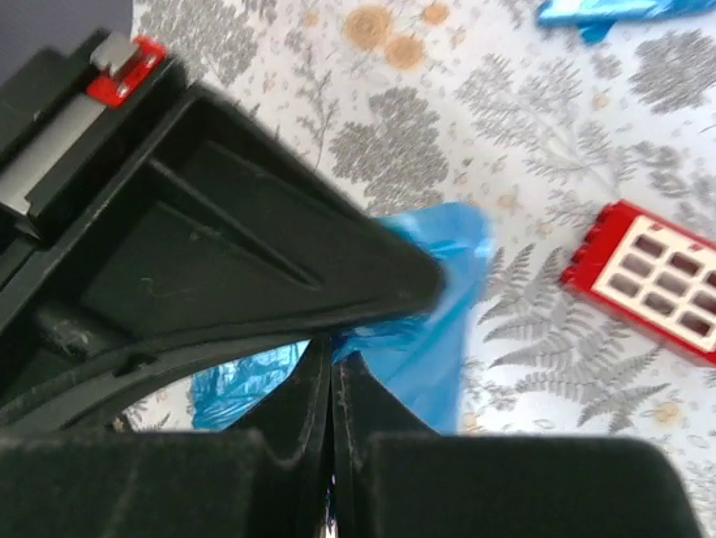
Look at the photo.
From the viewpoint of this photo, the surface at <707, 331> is 30.6 centimetres away.
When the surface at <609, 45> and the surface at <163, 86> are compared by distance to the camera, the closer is the surface at <163, 86>.
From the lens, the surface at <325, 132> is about 41.7 centimetres away.
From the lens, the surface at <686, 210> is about 34.9 centimetres away.
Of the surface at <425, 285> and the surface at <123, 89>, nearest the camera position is the surface at <123, 89>.
